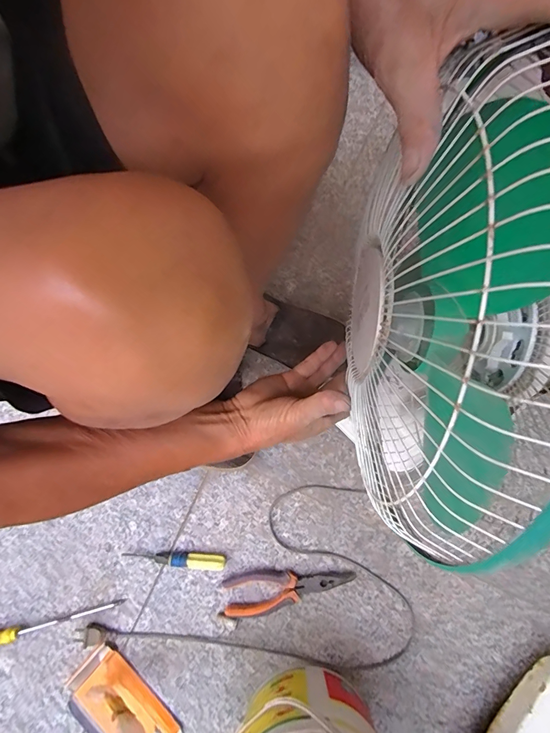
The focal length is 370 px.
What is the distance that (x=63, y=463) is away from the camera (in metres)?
0.282

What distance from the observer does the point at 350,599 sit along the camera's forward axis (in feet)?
1.696

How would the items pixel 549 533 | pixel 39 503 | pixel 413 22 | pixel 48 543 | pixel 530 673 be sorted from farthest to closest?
1. pixel 48 543
2. pixel 530 673
3. pixel 39 503
4. pixel 413 22
5. pixel 549 533

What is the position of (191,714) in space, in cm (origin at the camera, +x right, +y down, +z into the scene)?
(-10.9, 45.7, 48.9)

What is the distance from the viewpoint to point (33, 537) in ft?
1.799

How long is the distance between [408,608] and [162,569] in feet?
1.142

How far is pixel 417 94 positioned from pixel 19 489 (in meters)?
0.343

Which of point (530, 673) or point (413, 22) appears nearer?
point (413, 22)

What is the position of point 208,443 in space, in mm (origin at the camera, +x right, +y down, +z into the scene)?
(-62, 71, 344)

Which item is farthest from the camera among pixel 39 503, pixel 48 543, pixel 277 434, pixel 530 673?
pixel 48 543

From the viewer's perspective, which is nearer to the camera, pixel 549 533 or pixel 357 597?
pixel 549 533

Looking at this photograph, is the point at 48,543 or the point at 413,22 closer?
the point at 413,22

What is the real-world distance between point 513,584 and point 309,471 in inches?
12.29

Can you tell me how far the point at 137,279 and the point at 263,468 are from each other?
46.4 centimetres

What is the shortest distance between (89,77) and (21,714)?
72.2 centimetres

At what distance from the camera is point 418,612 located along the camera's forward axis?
509 millimetres

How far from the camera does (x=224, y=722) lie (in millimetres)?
487

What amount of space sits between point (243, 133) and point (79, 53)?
10.5 centimetres

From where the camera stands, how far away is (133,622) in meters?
0.517

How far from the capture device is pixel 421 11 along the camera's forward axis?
0.555 feet

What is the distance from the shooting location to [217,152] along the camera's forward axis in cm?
19.2

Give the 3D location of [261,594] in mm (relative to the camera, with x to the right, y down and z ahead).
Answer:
(-20, 322, 525)

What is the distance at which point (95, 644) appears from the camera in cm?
50.4
